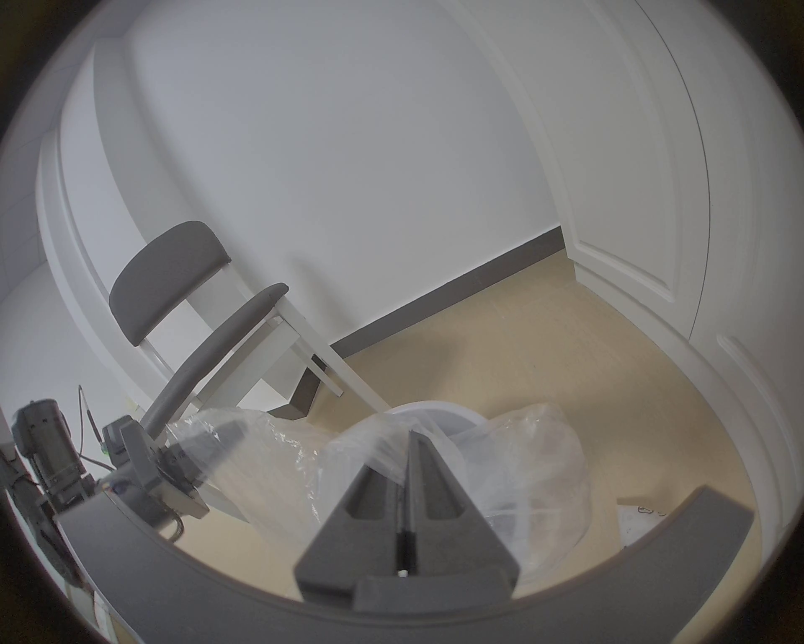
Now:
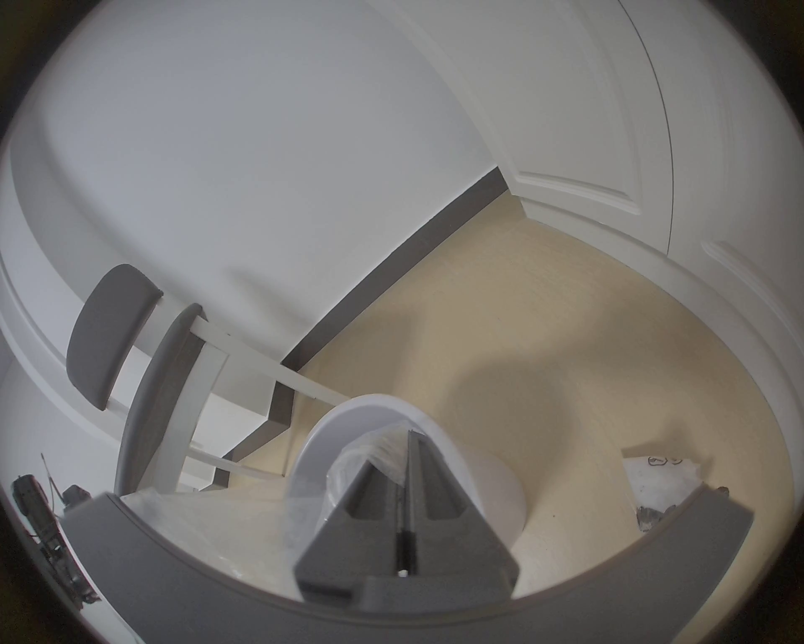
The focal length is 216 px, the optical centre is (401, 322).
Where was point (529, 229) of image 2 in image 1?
[576, 292]
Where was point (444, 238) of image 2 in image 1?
[495, 280]
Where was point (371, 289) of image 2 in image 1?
[418, 311]
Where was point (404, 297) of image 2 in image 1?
[448, 325]
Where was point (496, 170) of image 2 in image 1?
[558, 229]
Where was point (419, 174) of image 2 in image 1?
[488, 219]
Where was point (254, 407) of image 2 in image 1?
[280, 388]
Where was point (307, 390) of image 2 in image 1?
[354, 386]
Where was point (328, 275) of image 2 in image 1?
[383, 288]
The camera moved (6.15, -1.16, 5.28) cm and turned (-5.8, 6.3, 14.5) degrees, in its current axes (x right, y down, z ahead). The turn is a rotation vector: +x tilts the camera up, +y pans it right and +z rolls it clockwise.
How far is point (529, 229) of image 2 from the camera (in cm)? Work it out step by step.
Same point in image 1: (576, 292)
Lens distortion: too large to triangulate
Depth by eye ≈ 49.2 cm
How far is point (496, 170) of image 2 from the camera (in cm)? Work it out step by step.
Same point in image 1: (558, 229)
Lens distortion: too large to triangulate
Depth by eye ≈ 60.5 cm
